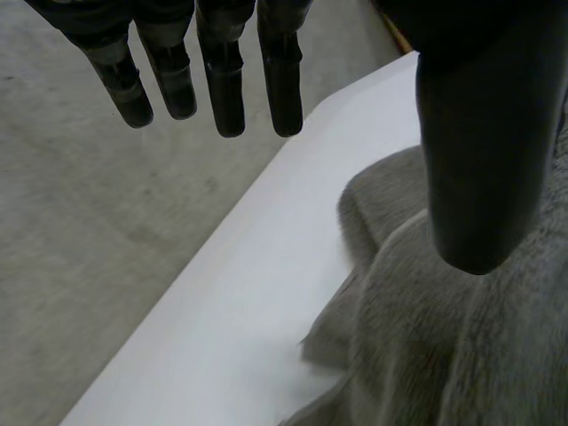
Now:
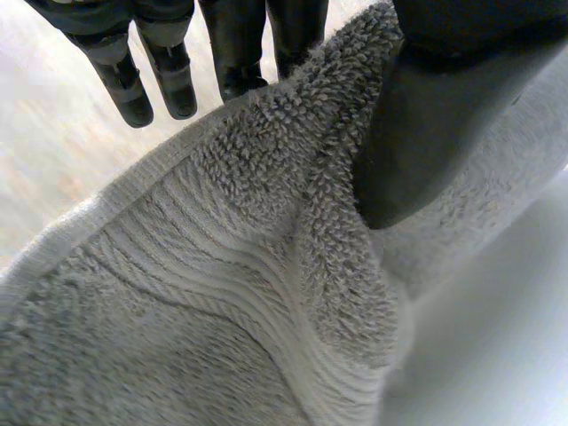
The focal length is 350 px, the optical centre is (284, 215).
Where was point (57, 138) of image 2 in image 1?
out of view
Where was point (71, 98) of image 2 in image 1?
out of view
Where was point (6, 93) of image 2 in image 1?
out of view
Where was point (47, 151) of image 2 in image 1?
out of view
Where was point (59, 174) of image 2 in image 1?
out of view
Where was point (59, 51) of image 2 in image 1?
out of view
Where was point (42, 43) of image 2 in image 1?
out of view
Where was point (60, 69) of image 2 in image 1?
out of view
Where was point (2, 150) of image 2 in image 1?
out of view
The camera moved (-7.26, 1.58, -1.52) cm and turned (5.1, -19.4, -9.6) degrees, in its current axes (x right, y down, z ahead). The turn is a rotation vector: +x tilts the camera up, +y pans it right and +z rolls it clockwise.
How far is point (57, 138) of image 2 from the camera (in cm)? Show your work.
Same point in image 1: out of view, so can't triangulate
Estimated depth ≈ 57.9 cm
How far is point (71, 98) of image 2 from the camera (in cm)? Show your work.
Same point in image 1: out of view, so can't triangulate
Estimated depth ≈ 59.2 cm
